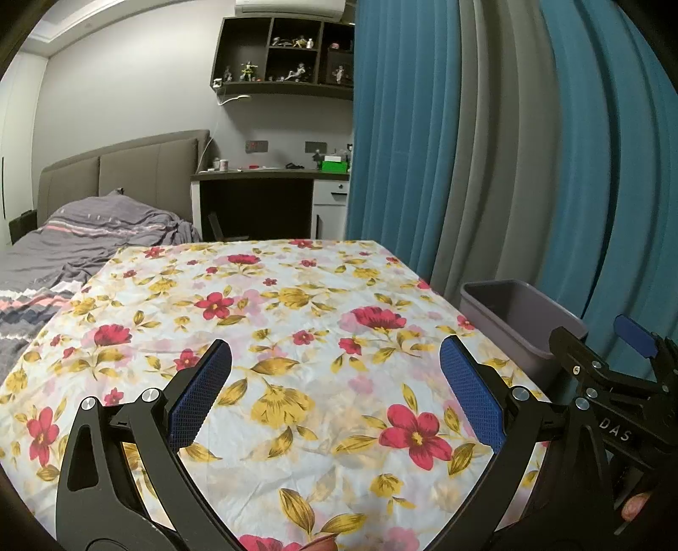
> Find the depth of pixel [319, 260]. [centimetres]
60.9 cm
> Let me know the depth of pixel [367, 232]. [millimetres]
1270 mm
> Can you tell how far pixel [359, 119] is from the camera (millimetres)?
1243 mm
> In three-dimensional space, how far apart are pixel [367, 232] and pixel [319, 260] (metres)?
0.709 m
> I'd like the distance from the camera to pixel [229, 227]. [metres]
1.662 m
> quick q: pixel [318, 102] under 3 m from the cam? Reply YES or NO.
YES
